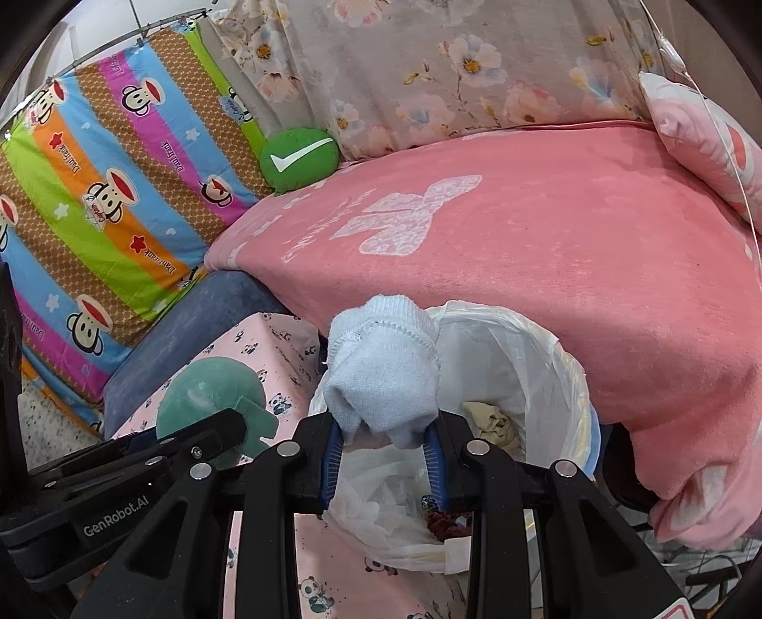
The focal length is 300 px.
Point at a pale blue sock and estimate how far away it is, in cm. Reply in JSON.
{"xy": [383, 369], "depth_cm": 9.1}
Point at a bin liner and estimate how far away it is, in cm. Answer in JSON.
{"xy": [533, 361], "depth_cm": 26.3}
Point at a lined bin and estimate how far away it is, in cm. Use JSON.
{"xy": [547, 381], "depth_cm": 24.6}
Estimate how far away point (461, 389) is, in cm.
38.1
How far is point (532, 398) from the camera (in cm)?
27.5
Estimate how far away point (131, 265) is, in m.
0.774
